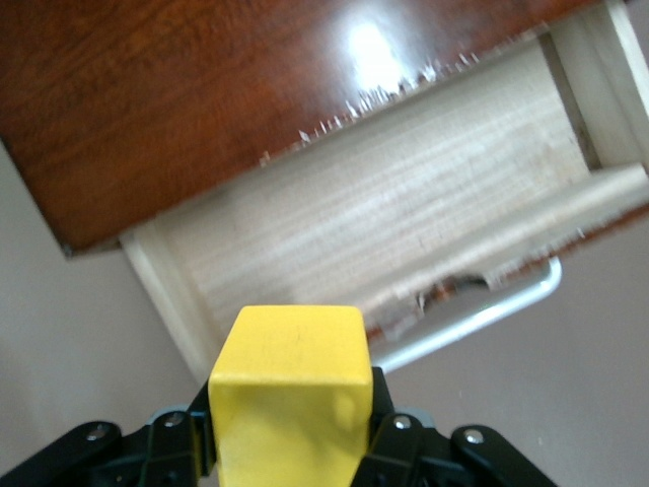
| nearer the camera, the spot at [497, 447] or the spot at [596, 146] | the spot at [497, 447] |
| the spot at [423, 416] distance from lens | 382 millimeters |
| far object the spot at [615, 343] vs the spot at [482, 82] | the spot at [615, 343] |
| camera-to-spot at [297, 271] distance | 291 millimeters |
| measured depth of the spot at [288, 222] | 287 millimeters |
| estimated 3D distance, the spot at [288, 222] to the spot at [615, 343] | 381 millimeters |
| the spot at [497, 447] to the spot at [482, 82] dist | 253 millimeters |
